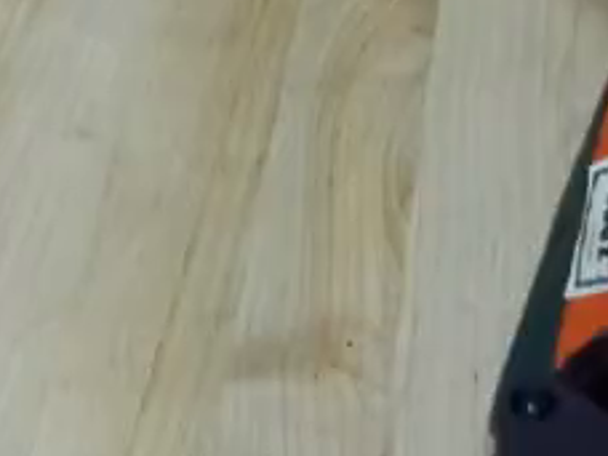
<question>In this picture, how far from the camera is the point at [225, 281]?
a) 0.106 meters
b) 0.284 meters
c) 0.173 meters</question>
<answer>b) 0.284 meters</answer>
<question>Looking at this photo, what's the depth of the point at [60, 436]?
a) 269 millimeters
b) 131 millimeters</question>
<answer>a) 269 millimeters</answer>
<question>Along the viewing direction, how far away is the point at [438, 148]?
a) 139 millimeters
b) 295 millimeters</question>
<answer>b) 295 millimeters</answer>
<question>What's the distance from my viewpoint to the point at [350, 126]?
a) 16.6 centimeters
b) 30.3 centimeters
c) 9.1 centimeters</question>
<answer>b) 30.3 centimeters</answer>
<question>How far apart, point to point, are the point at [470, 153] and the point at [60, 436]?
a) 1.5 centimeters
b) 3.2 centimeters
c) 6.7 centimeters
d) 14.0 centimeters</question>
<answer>d) 14.0 centimeters</answer>
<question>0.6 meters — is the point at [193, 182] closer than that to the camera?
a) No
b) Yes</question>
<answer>b) Yes</answer>
